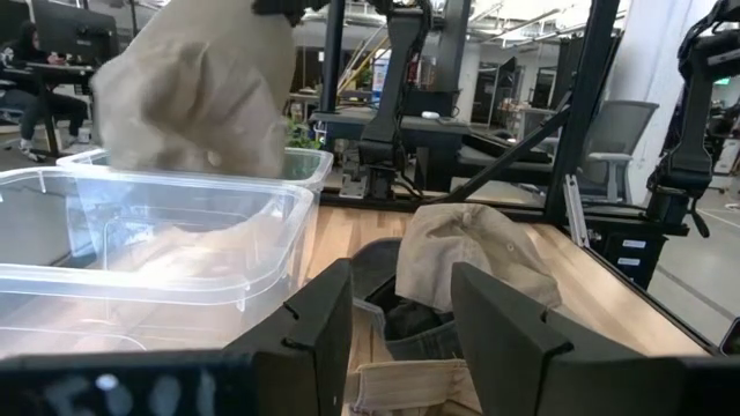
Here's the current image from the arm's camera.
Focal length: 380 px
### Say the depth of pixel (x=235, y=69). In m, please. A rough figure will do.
0.40 m.

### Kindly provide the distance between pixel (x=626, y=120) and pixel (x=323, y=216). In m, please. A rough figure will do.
1.87 m.

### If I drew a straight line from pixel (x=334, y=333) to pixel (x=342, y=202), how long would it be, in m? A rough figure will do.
0.62 m.

